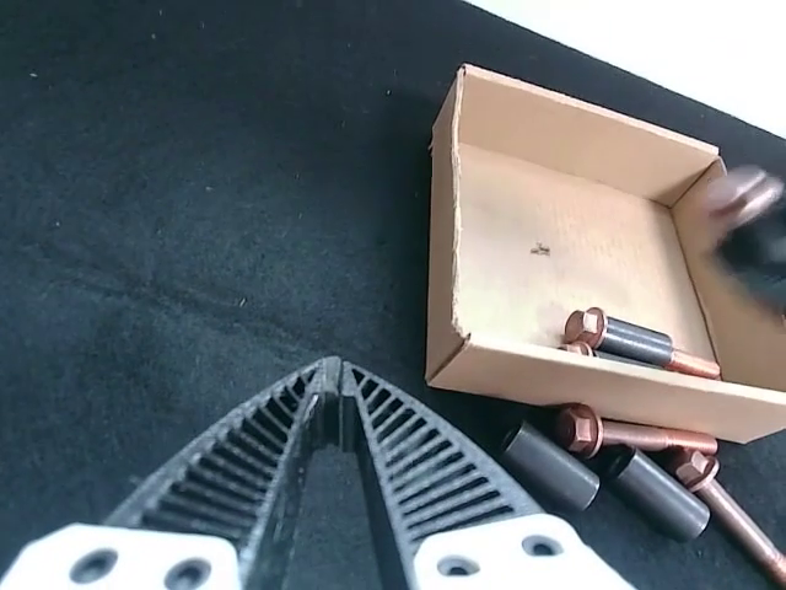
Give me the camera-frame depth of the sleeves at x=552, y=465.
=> The sleeves at x=552, y=465 sits about 10.4 in away.
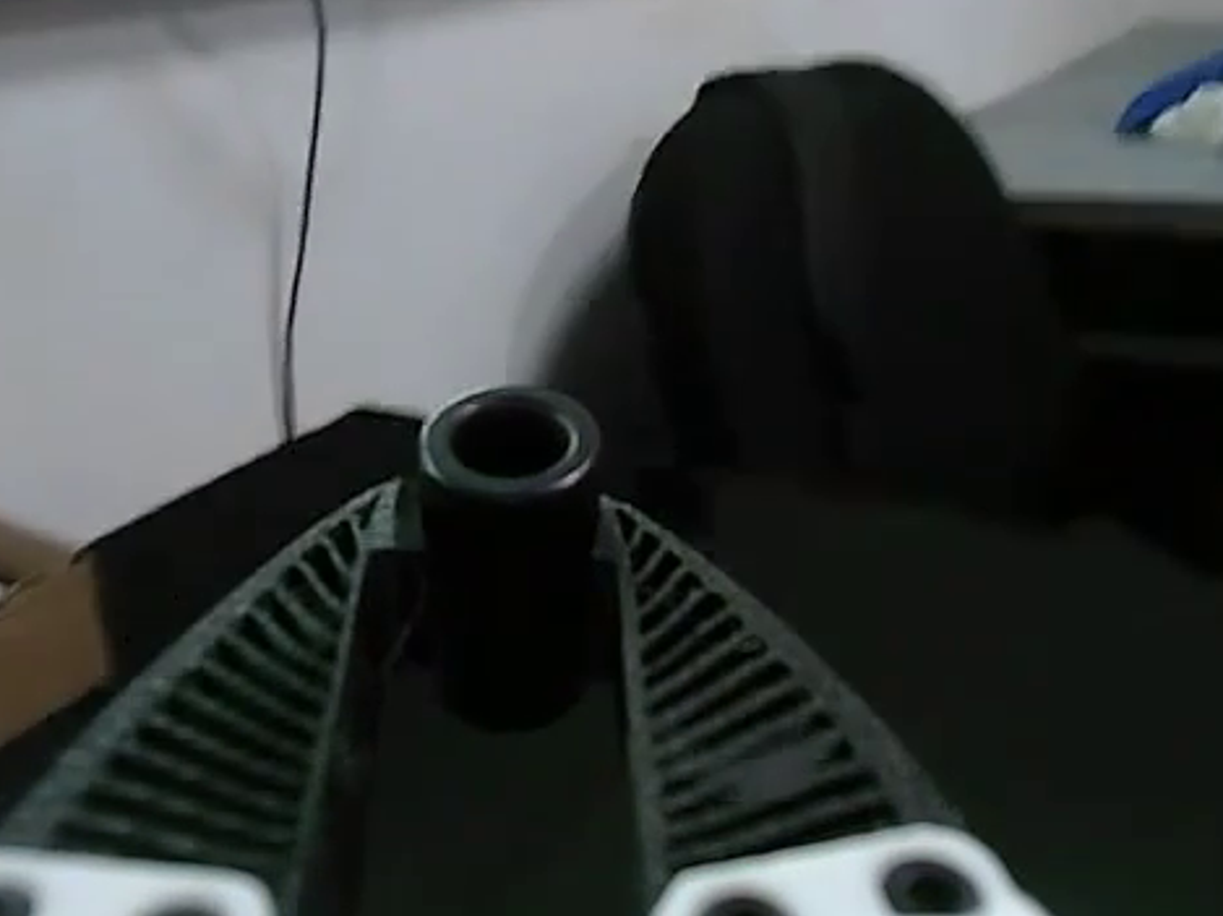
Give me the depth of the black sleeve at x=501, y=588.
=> The black sleeve at x=501, y=588 sits about 4.7 in away.
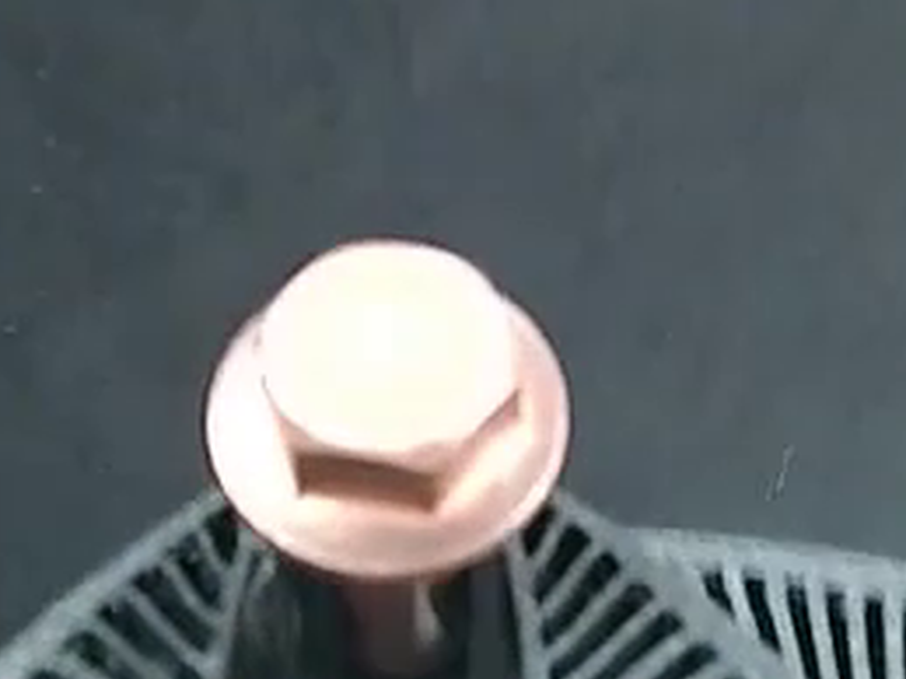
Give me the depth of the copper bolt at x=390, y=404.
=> The copper bolt at x=390, y=404 sits about 4.1 in away.
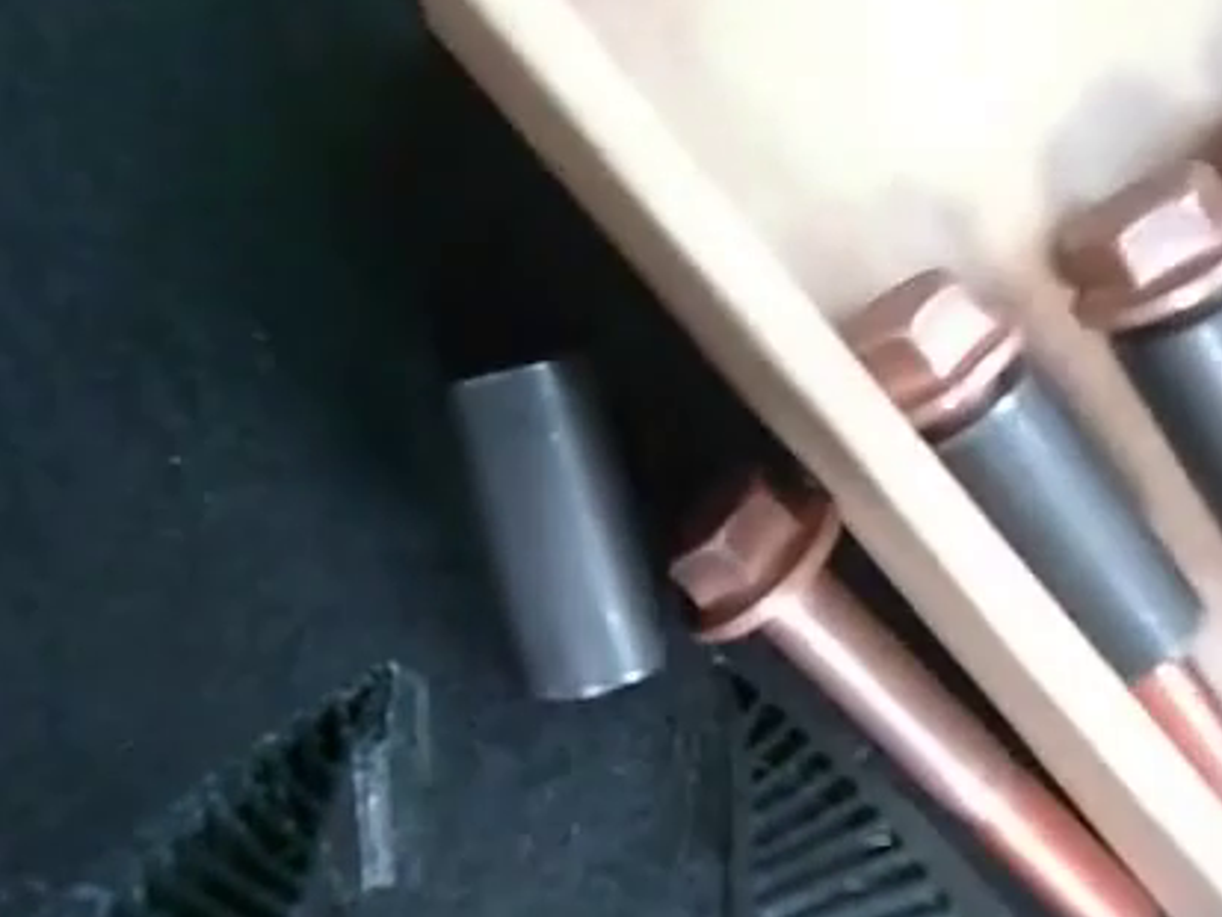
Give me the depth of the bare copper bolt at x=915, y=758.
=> The bare copper bolt at x=915, y=758 sits about 6.0 in away.
